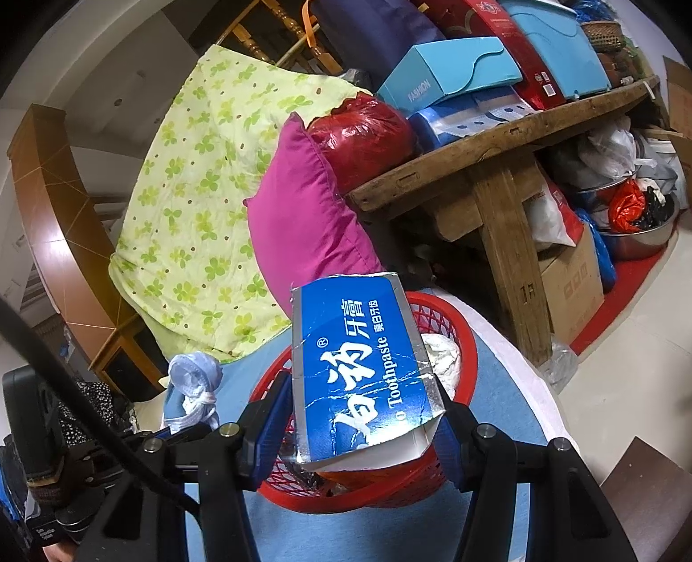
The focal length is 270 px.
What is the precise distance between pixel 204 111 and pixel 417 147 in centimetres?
112.4

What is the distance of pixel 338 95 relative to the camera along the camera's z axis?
0.55 m

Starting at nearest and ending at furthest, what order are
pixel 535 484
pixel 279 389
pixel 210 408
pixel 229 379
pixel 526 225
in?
1. pixel 535 484
2. pixel 279 389
3. pixel 210 408
4. pixel 526 225
5. pixel 229 379

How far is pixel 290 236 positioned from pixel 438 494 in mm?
355

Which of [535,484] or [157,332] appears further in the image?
[157,332]

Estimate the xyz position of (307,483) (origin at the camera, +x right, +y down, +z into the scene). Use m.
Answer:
(-0.033, 0.164, 0.177)

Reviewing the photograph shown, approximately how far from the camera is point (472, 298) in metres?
0.78

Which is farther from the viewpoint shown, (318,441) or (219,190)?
(219,190)

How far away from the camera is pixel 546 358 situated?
0.53 metres

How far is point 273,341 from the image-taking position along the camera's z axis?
0.87 m

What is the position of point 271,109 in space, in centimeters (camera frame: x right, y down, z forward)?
(-20.9, -48.7, 64.3)

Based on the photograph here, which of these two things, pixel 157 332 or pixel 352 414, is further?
pixel 157 332

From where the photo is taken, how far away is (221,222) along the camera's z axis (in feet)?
3.60

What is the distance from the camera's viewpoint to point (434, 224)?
434 mm

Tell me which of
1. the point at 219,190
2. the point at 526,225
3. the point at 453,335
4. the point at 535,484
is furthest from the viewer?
the point at 219,190

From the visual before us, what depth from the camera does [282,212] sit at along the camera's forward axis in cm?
34.8

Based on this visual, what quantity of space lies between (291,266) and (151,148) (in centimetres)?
128.6

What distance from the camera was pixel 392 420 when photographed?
8.8 cm

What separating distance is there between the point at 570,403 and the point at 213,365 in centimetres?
78.3

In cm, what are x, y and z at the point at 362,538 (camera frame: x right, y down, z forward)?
(1.5, 26.6, 18.9)

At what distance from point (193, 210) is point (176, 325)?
515 mm

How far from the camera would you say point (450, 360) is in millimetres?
182

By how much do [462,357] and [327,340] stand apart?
0.385 feet
